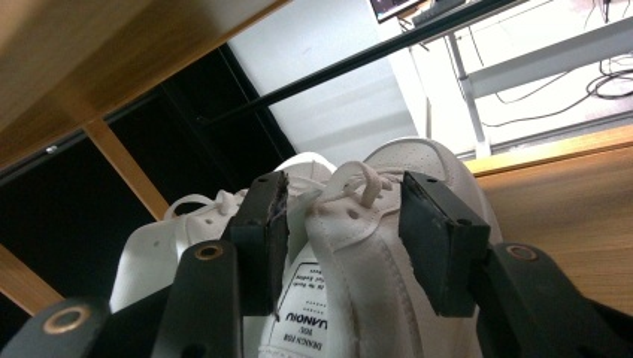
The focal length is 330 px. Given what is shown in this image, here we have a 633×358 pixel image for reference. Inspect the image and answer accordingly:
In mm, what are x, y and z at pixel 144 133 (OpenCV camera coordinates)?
(-706, -185, 1327)

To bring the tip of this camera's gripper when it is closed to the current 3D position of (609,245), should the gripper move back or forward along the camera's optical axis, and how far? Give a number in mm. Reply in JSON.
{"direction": "forward", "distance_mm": 53}

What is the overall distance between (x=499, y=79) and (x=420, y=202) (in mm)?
1746

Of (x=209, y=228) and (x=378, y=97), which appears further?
(x=378, y=97)

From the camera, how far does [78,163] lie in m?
1.085

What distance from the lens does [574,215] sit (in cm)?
18.9

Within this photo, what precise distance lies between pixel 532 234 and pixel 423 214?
0.146 meters

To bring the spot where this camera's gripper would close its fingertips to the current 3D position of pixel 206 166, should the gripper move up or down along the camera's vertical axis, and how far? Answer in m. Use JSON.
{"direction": "up", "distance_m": 0.065}

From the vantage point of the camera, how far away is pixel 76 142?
3.573ft

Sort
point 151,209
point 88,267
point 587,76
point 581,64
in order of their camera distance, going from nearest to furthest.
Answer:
point 151,209 < point 88,267 < point 581,64 < point 587,76

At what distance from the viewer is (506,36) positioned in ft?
5.614

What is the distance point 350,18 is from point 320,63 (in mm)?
265

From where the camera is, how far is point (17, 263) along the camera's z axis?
261mm

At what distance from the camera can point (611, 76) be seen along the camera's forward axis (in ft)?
5.593

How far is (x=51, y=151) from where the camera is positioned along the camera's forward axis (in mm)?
1032

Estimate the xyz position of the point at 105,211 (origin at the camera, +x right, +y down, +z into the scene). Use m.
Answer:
(-0.741, 0.115, 1.134)

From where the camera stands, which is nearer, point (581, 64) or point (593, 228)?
point (593, 228)

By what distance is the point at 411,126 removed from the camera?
1774 millimetres

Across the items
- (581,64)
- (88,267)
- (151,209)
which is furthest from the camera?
(581,64)

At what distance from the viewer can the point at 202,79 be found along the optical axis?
1565 millimetres

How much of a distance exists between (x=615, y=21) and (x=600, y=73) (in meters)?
0.542

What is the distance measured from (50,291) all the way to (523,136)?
6.285 feet

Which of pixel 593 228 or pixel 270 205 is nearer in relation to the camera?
pixel 270 205

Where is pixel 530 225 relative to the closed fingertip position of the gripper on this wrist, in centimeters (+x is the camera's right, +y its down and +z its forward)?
(12.2, 2.2, 8.5)

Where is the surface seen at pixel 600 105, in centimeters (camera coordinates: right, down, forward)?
(138.9, -35.8, 157.0)

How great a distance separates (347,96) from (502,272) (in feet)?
5.770

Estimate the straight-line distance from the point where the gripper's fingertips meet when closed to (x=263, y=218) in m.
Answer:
0.041
